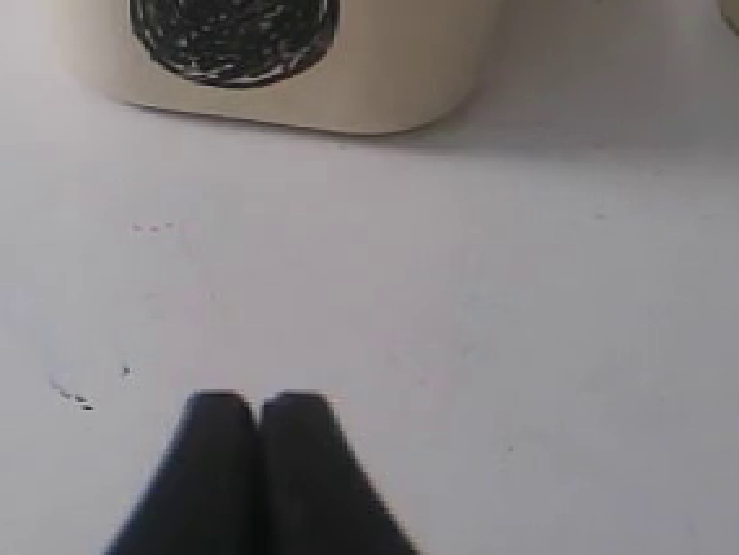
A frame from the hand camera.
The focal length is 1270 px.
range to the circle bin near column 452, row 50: 0.418 m
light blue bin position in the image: No light blue bin in view
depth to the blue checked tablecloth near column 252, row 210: No blue checked tablecloth in view
